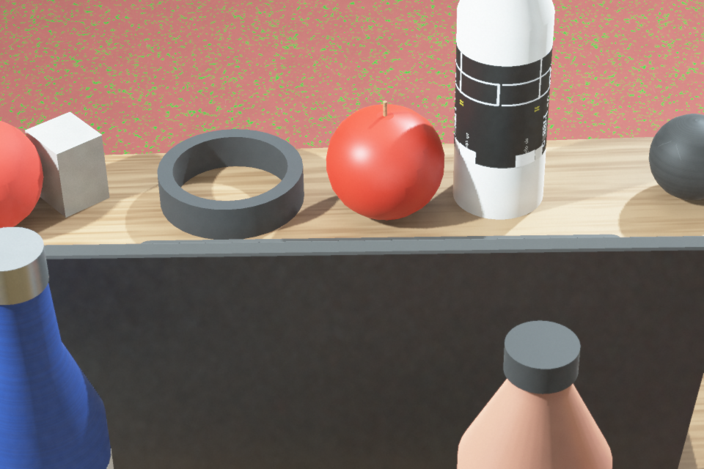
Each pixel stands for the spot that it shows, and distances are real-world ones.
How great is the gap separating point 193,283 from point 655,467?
28.2cm

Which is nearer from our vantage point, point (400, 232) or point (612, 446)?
point (612, 446)

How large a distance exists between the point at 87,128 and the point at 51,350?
412 mm

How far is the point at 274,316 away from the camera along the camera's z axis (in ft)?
2.468

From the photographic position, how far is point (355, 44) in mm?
2718

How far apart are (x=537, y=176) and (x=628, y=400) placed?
277 millimetres

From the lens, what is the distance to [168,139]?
2489 millimetres

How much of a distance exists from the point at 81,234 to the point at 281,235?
0.130 metres

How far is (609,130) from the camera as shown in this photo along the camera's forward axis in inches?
98.04

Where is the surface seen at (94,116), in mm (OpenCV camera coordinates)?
(-403, -185, 2547)

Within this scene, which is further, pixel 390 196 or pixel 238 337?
pixel 390 196

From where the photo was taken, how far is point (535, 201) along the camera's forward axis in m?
1.070

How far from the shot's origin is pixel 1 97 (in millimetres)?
2597

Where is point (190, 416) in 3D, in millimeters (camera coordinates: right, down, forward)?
(-81, 91, 818)

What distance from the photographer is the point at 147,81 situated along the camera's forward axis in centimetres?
263.0

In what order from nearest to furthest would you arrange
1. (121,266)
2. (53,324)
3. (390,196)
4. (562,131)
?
1. (53,324)
2. (121,266)
3. (390,196)
4. (562,131)

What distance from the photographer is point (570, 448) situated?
656 millimetres
